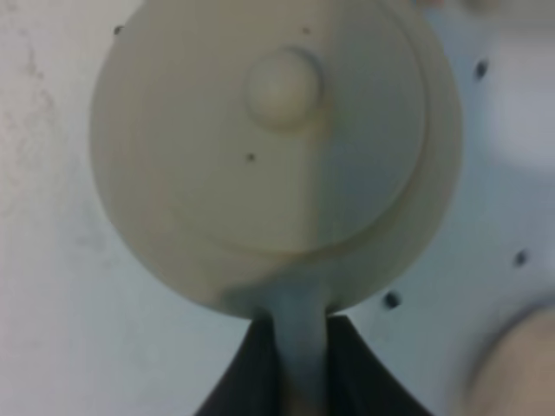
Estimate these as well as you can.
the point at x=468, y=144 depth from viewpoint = 256 millimetres
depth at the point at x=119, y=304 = 228 millimetres
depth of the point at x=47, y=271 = 218 millimetres
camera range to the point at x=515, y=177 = 266 millimetres
